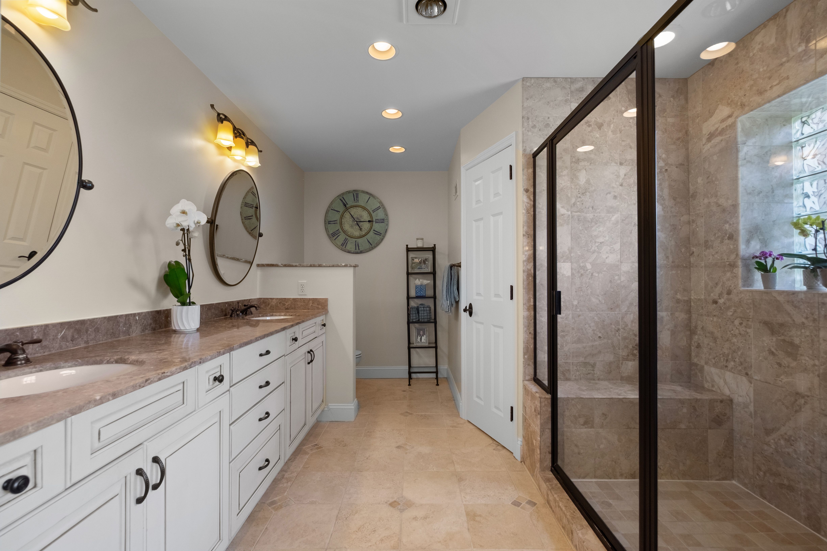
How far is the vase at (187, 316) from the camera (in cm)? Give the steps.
Edges: (171, 318), (200, 318)
Actual size: about 14.5 cm
Size in pixels = 200 - 171 = 29 px
Focal length: about 340 px
Distance = focal length * actual size / size in pixels = 340 * 14.5 / 29 = 170.0 cm
